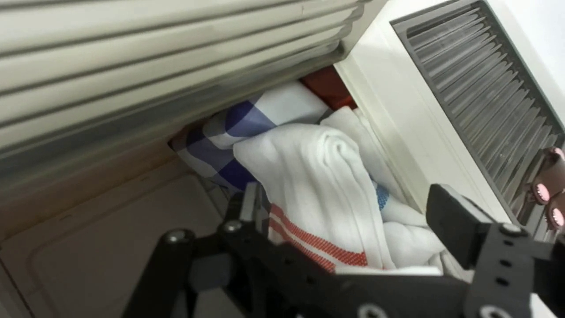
(1) Measure how far the spot at pixel <148, 47> and the towel at <305, 176> are from each other. In millimetres, please. Format: JSON
Solution: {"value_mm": 127}
(2) Taking depth into account, what's the distance between the spot at pixel <439, 62> and the spot at pixel <330, 89>? In millimetres, please. Format: JSON
Solution: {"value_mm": 95}
(3) Please determine how far apart the spot at pixel <213, 138> and the spot at pixel <483, 134> are. In millimetres, please. Format: JSON
Solution: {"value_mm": 226}
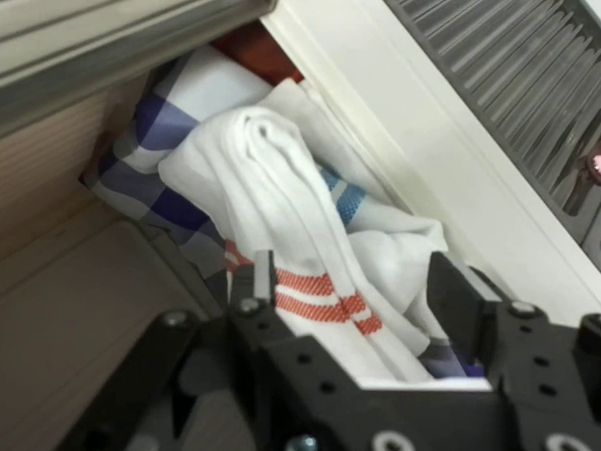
(4) Measure how far the towel at <272, 207> and the blue-checked cloth at <166, 124> are from each other. In millimetres, please. Format: JSON
Solution: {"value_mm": 94}
(5) Taking depth into account, what's the distance between the spot at pixel <503, 304> and the spot at pixel <209, 370>? In millimetres, please. Format: JSON
Solution: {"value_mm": 82}
(6) Please determine how far apart the spot at pixel <534, 203> and the spot at pixel <264, 232> are. In millimetres, please. Format: JSON
Solution: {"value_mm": 141}
